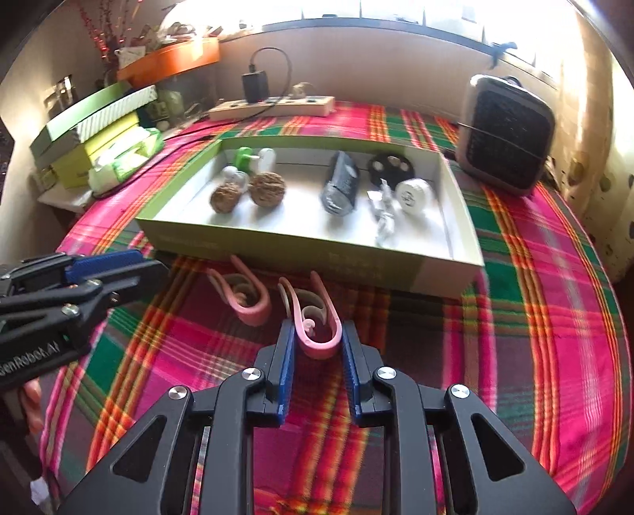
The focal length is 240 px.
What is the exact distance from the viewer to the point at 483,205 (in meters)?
0.20

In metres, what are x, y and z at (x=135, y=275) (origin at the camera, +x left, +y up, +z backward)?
(0.093, -0.005, -0.101)

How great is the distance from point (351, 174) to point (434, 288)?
11.7cm

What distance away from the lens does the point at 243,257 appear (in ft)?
0.50

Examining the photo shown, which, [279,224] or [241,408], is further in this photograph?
[279,224]

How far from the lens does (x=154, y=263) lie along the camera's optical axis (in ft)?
0.37

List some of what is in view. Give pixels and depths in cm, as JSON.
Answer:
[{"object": "shallow green-and-white box", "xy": [301, 254], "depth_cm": 13.7}]

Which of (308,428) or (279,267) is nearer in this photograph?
(308,428)

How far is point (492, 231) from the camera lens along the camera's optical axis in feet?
0.59

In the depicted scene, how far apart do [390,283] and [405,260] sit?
23 millimetres

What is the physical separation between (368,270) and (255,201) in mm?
108

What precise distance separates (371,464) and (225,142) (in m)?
0.31

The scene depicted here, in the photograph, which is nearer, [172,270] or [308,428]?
[308,428]

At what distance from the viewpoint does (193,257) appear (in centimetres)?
17.0

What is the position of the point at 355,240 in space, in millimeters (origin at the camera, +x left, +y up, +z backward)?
(-29, 18, -173)

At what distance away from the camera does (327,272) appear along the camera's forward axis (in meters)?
0.14

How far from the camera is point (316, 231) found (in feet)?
0.59

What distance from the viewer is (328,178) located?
184 millimetres
